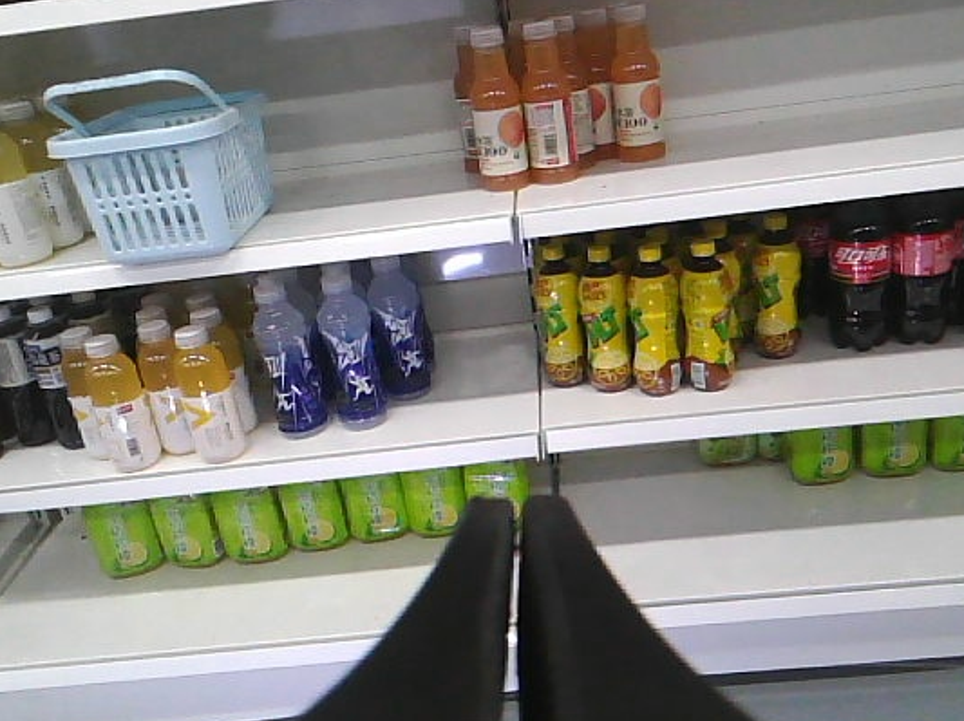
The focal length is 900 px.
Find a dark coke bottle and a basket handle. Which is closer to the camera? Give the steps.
Dark coke bottle: at (858, 232), depth ≈ 120.3 cm
Basket handle: at (94, 87), depth ≈ 97.1 cm
Compare the depths: 97.1 < 120.3
Closer to the camera: basket handle
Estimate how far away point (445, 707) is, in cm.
7.0
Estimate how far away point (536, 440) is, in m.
1.182
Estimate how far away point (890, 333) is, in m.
1.272
